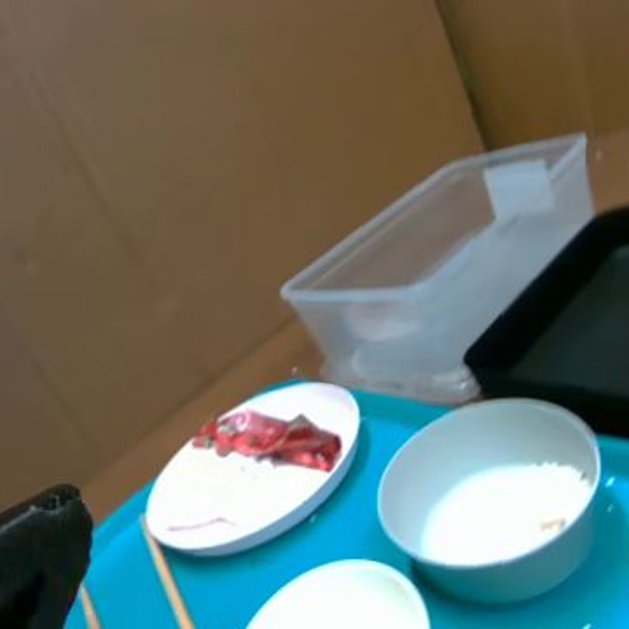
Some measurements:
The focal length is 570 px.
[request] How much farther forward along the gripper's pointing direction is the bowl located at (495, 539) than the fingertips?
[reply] 15.6 cm
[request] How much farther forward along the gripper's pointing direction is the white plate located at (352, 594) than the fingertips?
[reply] 8.1 cm
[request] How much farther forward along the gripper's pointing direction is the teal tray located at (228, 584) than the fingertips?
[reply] 18.6 cm
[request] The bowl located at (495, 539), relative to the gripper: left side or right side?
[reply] right
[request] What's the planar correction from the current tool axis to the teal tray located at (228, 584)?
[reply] left: 8.9 cm / down: 25.1 cm
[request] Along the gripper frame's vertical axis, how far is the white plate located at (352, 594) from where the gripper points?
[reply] down: 12.4 cm
